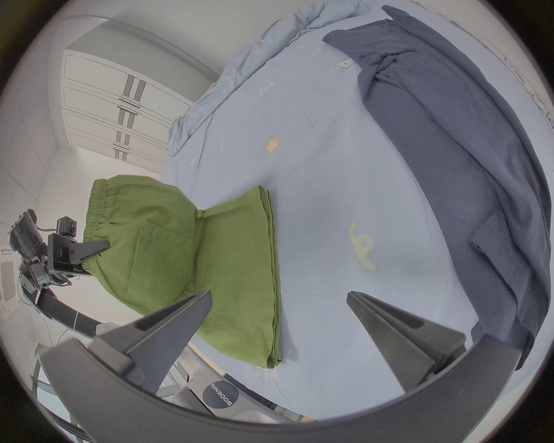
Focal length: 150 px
**Question:** Need depth of the surface at (299, 302) from the camera. Answer in inches.
**Answer:** 6.7 in.

**Question:** Please report the distance between the lens and the surface at (286, 325). Answer in inches.
**Answer:** 6.8 in.

**Question:** Does the surface at (330, 198) lie beyond 4 in of the camera?
**Answer:** Yes.

**Question:** What's the camera depth reading for the surface at (230, 225)? Answer in inches.
**Answer:** 10.1 in.

**Question:** If you measured straight from the surface at (299, 302) to the surface at (330, 198) with a ruler, what would you get? Answer in inches.
**Answer:** 5.3 in.

**Question:** depth from camera for the surface at (314, 300)
Answer in inches.
**Answer:** 6.3 in.

**Question:** Depth of the surface at (360, 160) from the viewer? Answer in inches.
**Answer:** 6.2 in.

**Question:** What distance separates the surface at (408, 184) from the camera? Answer in inches.
**Answer:** 4.8 in.

